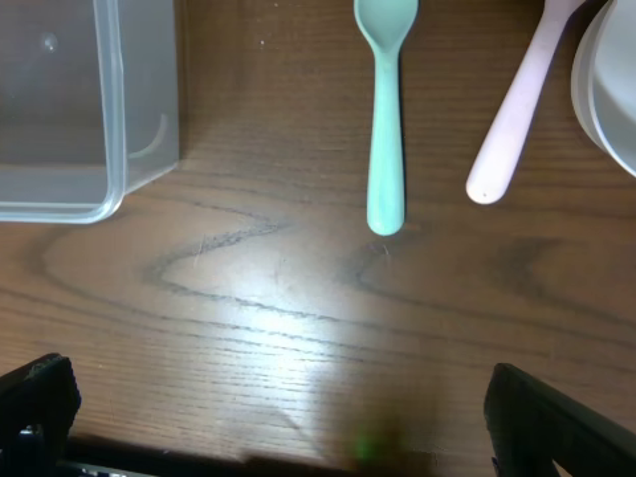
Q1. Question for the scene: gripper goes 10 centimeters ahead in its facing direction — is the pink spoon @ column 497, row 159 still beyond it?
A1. Yes

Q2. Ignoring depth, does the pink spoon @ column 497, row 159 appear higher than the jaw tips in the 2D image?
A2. Yes

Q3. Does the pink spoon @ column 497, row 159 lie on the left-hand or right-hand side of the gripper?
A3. Right

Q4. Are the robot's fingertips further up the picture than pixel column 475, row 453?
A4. Yes

